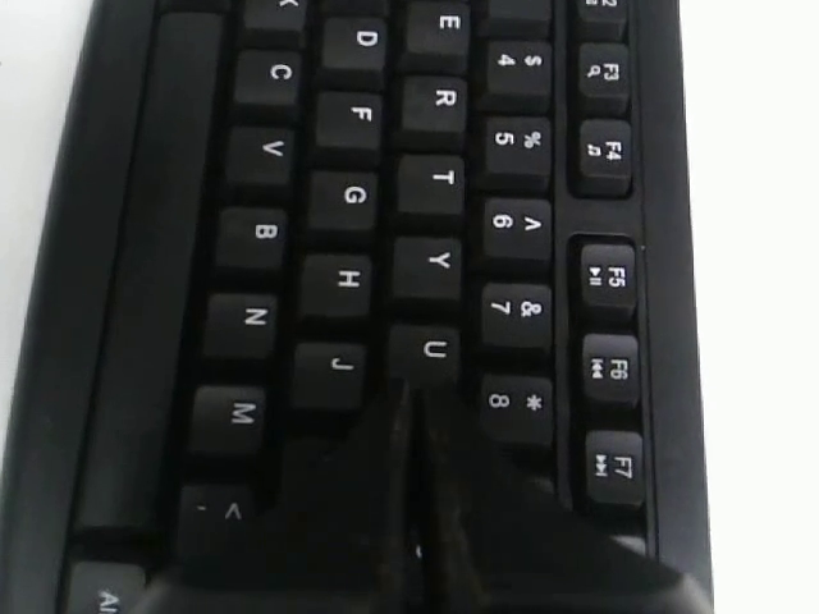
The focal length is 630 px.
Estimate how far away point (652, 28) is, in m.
0.15
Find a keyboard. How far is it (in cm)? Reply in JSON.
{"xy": [320, 201], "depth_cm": 13.5}
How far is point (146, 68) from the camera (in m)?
0.15
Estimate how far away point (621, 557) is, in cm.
6.0
